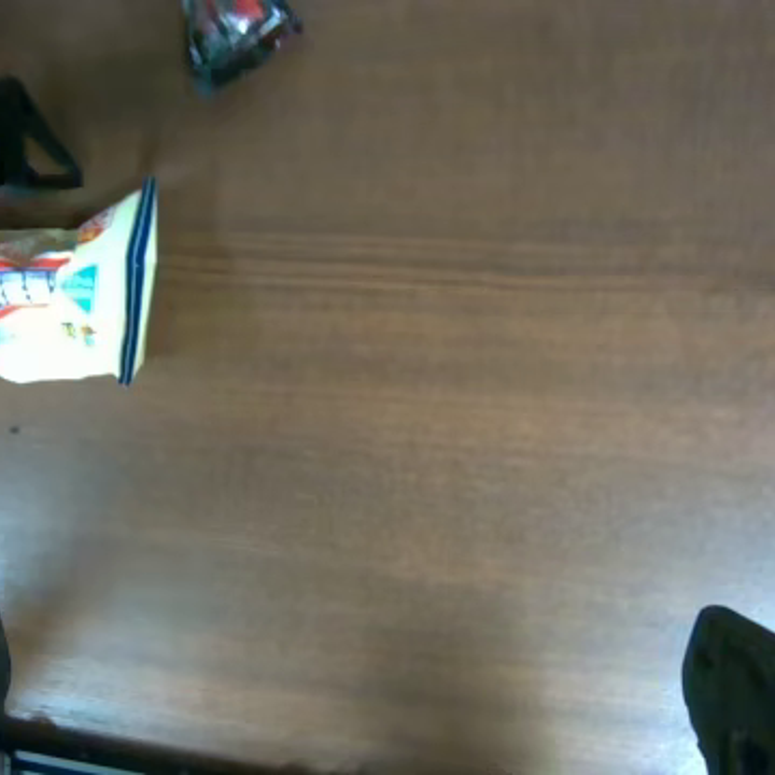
<question>How far are you from the packet near (26, 302)? Measure from the fingertips. Answer in a sentence.</question>
<answer>I estimate 42 cm.</answer>
